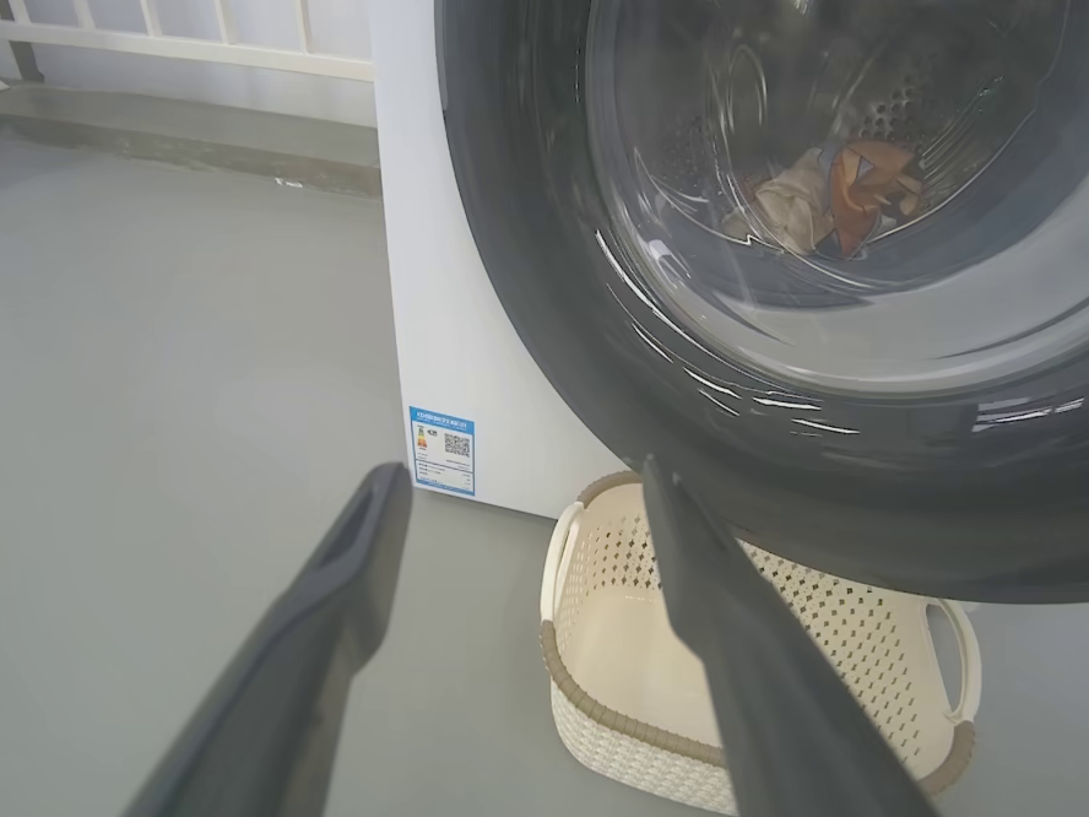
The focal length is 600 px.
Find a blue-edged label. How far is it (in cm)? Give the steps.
Location: (443, 433)
Edges: (412, 451), (472, 451)
Size in pixels = 472 − 412 = 60 px
Actual size ≈ 6.3 cm
Depth = focal length × actual size / size in pixels = 600 × 6.3 / 60 = 63.0 cm
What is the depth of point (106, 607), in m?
0.524
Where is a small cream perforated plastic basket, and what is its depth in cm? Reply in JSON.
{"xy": [628, 685], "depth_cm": 52.3}
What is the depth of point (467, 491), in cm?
63.0
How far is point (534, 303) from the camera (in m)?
0.430
